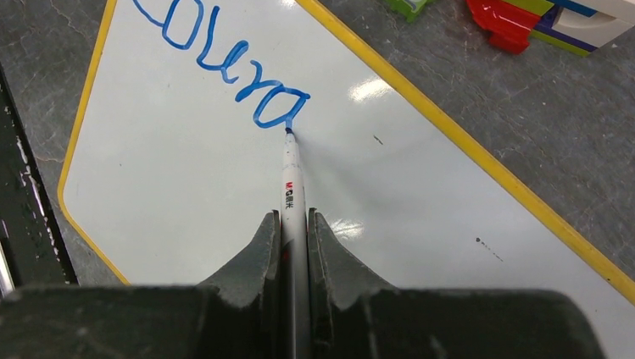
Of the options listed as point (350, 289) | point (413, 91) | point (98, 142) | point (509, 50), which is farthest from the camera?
point (509, 50)

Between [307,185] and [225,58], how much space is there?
0.079 metres

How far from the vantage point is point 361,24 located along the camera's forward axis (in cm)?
37.6

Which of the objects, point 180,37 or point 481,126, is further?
point 481,126

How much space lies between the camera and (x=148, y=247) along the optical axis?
0.274 m

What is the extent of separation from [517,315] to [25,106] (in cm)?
45.5

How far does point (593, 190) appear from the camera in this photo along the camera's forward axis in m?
0.359

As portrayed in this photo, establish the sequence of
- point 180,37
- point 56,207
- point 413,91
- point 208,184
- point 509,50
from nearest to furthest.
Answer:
point 413,91, point 180,37, point 208,184, point 56,207, point 509,50

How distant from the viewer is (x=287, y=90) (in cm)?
17.9

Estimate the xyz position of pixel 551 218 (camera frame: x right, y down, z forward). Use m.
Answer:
(0.094, 0.015, 0.150)

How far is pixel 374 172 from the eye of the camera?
0.173 meters

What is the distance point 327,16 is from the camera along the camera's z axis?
16.0 cm

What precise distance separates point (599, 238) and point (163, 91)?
39.8 cm

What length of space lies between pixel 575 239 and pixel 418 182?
6.4cm

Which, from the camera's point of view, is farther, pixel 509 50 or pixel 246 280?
pixel 509 50

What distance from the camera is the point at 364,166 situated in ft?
0.574

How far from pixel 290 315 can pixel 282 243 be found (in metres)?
0.031

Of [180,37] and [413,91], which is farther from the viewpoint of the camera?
[180,37]

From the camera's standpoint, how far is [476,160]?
0.504ft

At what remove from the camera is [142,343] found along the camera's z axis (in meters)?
0.030

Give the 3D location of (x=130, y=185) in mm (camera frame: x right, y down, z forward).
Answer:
(-136, 4, 258)

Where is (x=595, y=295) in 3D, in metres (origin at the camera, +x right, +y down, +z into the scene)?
(0.112, 0.047, 0.152)

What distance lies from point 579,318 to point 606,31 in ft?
1.354
